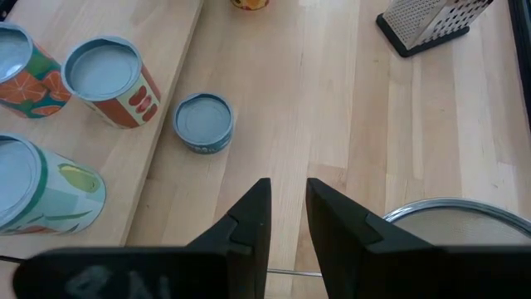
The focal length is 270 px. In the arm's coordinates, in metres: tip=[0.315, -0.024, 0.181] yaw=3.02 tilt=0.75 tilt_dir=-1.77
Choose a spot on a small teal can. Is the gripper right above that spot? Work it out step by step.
Small teal can: at (203, 115)
Where the gripper would land: (261, 234)
Gap right in the image ~ -0.068 m
Gap up in the image ~ 0.124 m
Image right, in the arm's axes = (cos(yaw), sin(yaw)) = (cos(3.02), sin(3.02)) = (-0.993, 0.121)
Image up, in the arm's axes = (-sin(yaw), cos(yaw)) = (-0.121, -0.993)
Move = gap right * image right + gap up * image up = -0.068 * (-0.993, 0.121) + 0.124 * (-0.121, -0.993) = (0.053, -0.131) m
New position = tip + move = (0.315, -0.024) + (0.053, -0.131) = (0.368, -0.155) m
Distance to move = sqrt(0.053**2 + (-0.131)**2) = 0.141 m
Lined up (within 0.02 m)? 0.141 >= 0.02, so no
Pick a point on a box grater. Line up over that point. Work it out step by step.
Box grater: at (419, 23)
Where the gripper would land: (261, 234)
Gap right in the image ~ 0.196 m
Gap up in the image ~ 0.251 m
Image right, in the arm's axes = (cos(yaw), sin(yaw)) = (cos(3.02), sin(3.02)) = (-0.993, 0.121)
Image up, in the arm's axes = (-sin(yaw), cos(yaw)) = (-0.121, -0.993)
Move = gap right * image right + gap up * image up = 0.196 * (-0.993, 0.121) + 0.251 * (-0.121, -0.993) = (-0.225, -0.226) m
New position = tip + move = (0.315, -0.024) + (-0.225, -0.226) = (0.090, -0.250) m
Distance to move = sqrt((-0.225)**2 + (-0.226)**2) = 0.319 m
Lined up before the move (within 0.02 m)? 0.319 >= 0.02, so no
